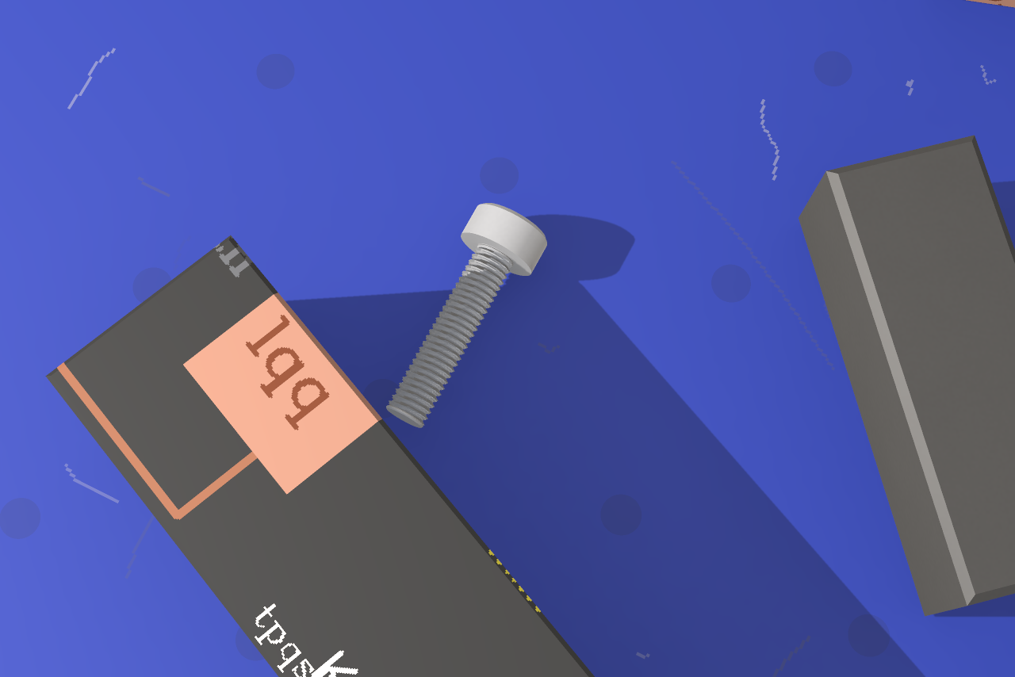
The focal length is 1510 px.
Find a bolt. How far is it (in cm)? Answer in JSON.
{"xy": [470, 299], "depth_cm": 28.1}
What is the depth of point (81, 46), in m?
0.30
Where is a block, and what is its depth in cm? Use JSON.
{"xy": [928, 353], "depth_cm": 26.0}
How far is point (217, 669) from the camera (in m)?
0.28
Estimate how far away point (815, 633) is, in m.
0.28
